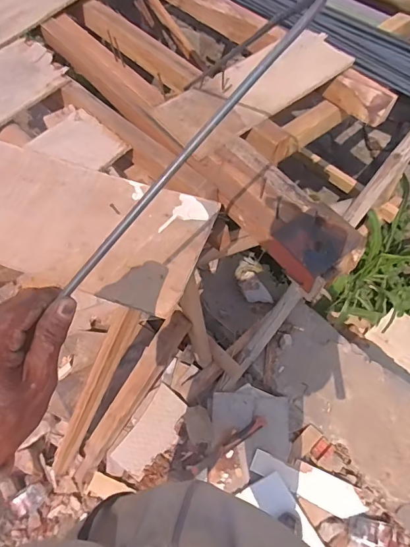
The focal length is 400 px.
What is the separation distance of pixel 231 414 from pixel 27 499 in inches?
27.95

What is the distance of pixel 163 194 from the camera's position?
0.629m

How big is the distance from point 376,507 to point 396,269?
1.046m

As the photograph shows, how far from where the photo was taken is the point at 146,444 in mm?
1389

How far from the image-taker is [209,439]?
4.463 feet

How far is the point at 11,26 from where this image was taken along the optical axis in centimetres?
90.7

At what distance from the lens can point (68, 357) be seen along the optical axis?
1412 mm

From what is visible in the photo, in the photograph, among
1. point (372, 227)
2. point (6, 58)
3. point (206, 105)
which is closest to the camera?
point (206, 105)

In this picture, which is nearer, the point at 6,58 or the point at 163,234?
the point at 163,234

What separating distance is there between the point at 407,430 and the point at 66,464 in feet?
3.729

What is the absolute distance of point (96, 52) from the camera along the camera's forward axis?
2.788 ft

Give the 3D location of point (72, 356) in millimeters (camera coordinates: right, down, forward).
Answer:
(-467, 293, 1411)

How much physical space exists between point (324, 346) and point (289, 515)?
1.895ft

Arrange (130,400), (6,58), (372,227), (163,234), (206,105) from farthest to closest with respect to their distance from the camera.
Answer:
(372,227), (130,400), (6,58), (206,105), (163,234)

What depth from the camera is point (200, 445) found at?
4.458 feet

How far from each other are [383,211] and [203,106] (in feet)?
3.991

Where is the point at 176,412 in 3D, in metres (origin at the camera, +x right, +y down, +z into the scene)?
(-0.098, 0.484, 1.402)

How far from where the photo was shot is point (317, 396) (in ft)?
4.656

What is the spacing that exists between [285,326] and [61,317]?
1.321m

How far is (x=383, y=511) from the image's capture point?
124.9 centimetres

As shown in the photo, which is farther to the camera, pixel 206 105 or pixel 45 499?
pixel 45 499

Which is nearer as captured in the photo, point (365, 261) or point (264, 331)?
point (264, 331)

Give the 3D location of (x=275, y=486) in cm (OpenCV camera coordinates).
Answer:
(22.8, 68.6, 129.3)
